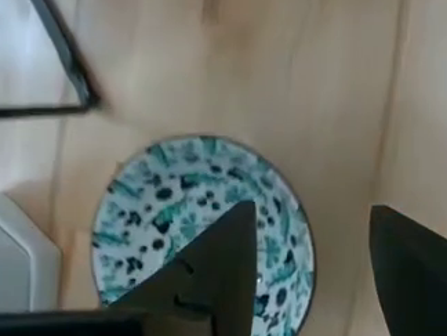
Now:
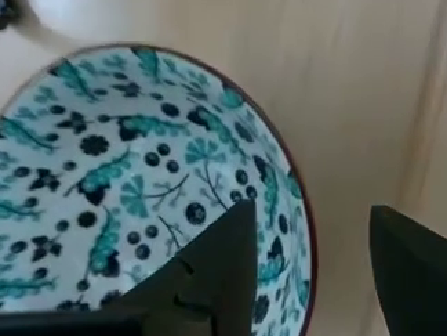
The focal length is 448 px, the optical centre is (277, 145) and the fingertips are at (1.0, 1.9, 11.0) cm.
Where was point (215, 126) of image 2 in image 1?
[246, 179]
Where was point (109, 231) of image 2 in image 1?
[172, 252]
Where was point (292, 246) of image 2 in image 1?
[300, 253]
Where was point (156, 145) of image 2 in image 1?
[205, 192]
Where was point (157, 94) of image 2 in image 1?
[209, 160]
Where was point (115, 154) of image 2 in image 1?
[176, 199]
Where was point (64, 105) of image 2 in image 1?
[150, 170]
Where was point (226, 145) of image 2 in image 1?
[253, 191]
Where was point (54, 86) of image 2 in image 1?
[148, 160]
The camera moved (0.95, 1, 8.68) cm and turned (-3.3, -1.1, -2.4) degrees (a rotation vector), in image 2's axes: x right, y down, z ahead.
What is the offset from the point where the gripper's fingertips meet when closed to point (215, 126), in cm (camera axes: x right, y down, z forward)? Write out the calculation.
Match in image 1: (246, 179)
Lens distortion: small
Corrected for the turn = (246, 179) rotated by (3.3, 1.1, 2.4) degrees = (254, 152)
Disparity in x = 254 - 215 = 39 px
Pixels from centre = 254 - 277 = -23 px
Depth = (focal length * move right - pixels from centre * move ahead) / disparity = (448 * 0.95 - (-23) * 8.68) / 39 = (425.6 - (-199.64)) / 39 = 625.24 / 39 = 16.0 cm
Right of the camera = (x - centre x) * depth / focal length = (215 - 277) * 16.0 / 448 = -2.2 cm
Down from the camera = (y - centre y) * depth / focal length = (126 - 145) * 16.0 / 448 = -0.7 cm
Offset = (right, down, depth) - fingertips = (-2.2, -0.7, 16.0) - (1.0, 1.9, 11.0) = (-3.2, -2.6, 5.0) cm
Would closing now pinch that exact spot? no
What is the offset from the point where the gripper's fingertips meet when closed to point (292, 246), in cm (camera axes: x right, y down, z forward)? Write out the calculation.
Match in image 1: (300, 253)
Lens distortion: small
Corrected for the turn = (300, 253) rotated by (3.3, 1.1, 2.4) degrees = (304, 227)
Disparity in y = 227 - 246 = -19 px
Pixels from centre = 227 - 145 = 82 px
Depth = (focal length * move down - pixels from centre * move ahead) / disparity = (448 * 1 - 82 * 8.68) / (-19) = (448 - 711.76) / (-19) = -263.76 / (-19) = 13.9 cm
Right of the camera = (x - centre x) * depth / focal length = (292 - 277) * 13.9 / 448 = 0.5 cm
Down from the camera = (y - centre y) * depth / focal length = (246 - 145) * 13.9 / 448 = 3.1 cm
Offset = (right, down, depth) - fingertips = (0.5, 3.1, 13.9) - (1.0, 1.9, 11.0) = (-0.5, 1.2, 2.9) cm
Would closing now pinch that exact spot? no
